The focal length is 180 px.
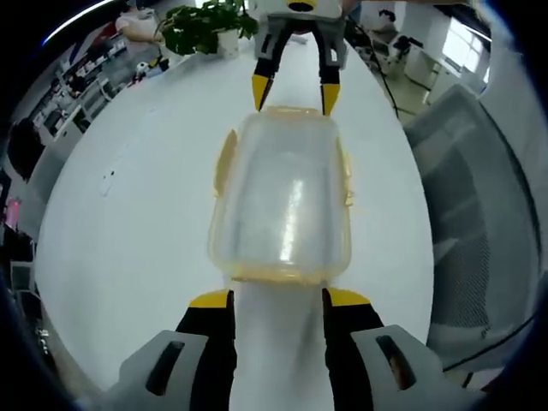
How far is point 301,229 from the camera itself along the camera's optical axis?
20.5 centimetres

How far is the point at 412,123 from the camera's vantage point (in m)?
0.275

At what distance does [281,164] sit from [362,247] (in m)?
0.151

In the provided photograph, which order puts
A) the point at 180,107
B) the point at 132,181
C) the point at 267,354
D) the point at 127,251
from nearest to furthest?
the point at 267,354 < the point at 127,251 < the point at 132,181 < the point at 180,107

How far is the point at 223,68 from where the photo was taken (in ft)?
1.407

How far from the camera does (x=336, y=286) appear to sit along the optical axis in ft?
0.578

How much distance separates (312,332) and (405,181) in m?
0.248

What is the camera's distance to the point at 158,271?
18.5 centimetres

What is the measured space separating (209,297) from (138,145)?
15.04 inches

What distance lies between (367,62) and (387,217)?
3083 mm

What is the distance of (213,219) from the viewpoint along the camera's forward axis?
21.3cm

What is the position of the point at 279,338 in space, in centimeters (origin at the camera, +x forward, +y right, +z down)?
(15.3, 0.1, 13.8)

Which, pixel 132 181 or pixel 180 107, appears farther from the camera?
pixel 180 107

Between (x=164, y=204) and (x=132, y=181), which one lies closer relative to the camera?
(x=164, y=204)

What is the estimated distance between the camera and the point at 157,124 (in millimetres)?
317

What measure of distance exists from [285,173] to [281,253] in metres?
0.106

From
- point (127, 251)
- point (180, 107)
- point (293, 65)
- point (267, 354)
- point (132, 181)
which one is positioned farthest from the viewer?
point (293, 65)

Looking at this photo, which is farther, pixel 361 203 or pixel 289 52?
pixel 289 52

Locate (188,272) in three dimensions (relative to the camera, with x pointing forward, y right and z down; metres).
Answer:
(0.186, -0.106, 0.078)

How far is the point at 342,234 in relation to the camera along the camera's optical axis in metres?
0.201

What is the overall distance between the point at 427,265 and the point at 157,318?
0.361 m

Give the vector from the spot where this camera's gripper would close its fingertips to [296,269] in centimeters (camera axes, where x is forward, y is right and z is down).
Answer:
(6.1, 2.1, 1.7)

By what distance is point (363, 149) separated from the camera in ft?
0.850

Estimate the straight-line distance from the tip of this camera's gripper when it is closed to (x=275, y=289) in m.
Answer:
0.066

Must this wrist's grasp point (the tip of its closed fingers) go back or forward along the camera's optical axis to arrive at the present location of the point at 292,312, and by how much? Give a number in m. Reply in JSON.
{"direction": "forward", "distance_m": 0.042}

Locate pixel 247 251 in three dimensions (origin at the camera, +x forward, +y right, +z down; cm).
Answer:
(19.6, -3.5, 5.0)

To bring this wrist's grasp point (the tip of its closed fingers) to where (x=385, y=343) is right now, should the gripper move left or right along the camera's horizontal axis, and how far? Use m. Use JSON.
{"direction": "right", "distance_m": 0.043}
